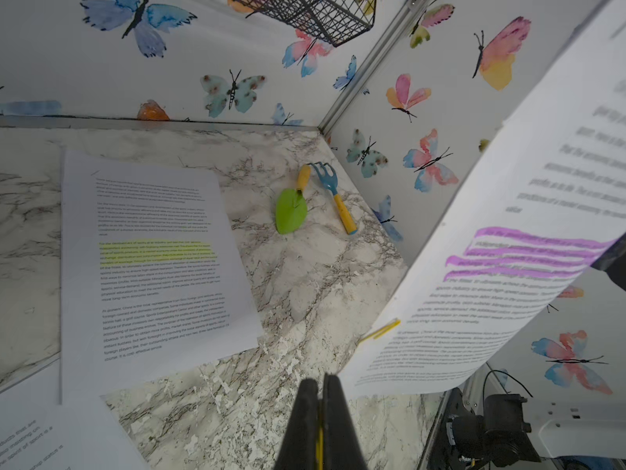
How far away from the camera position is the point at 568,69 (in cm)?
8.3

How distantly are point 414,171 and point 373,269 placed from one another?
1.004 ft

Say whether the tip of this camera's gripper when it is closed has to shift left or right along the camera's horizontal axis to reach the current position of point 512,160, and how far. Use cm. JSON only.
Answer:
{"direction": "right", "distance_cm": 7.5}

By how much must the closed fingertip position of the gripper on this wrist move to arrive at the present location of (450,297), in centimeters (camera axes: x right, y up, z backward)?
(7.0, 2.3, -3.8)

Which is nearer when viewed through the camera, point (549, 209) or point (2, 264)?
point (549, 209)

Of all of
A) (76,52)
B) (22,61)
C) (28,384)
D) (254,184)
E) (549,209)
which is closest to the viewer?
(549,209)

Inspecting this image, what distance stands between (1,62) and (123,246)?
0.240m

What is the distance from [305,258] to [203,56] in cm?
38.4

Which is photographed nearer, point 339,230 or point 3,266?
point 3,266

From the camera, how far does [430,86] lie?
26.85 inches

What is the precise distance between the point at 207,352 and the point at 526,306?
0.338 meters

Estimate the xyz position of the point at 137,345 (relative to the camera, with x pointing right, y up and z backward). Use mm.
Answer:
(-203, -120, -300)

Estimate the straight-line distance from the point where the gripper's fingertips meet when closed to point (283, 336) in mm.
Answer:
340

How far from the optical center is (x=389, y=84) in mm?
743

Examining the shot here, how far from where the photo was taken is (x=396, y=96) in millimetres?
738

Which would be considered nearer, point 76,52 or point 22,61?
point 22,61

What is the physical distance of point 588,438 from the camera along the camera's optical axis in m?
0.355

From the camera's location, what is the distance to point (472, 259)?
12.7 cm

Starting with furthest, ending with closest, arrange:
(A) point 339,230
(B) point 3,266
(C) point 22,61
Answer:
(A) point 339,230 → (C) point 22,61 → (B) point 3,266

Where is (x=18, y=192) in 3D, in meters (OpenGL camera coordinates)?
(-0.344, 0.046, -0.304)

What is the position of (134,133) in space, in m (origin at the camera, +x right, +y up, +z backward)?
(-0.295, 0.156, -0.434)

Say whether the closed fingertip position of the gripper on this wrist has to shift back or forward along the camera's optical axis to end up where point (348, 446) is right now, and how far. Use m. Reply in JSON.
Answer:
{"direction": "back", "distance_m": 0.031}

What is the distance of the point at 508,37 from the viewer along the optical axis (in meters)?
0.571

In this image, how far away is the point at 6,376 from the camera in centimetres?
23.3

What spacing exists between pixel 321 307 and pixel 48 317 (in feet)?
1.208

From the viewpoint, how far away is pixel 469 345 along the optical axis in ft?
0.504

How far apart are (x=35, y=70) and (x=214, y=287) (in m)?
0.346
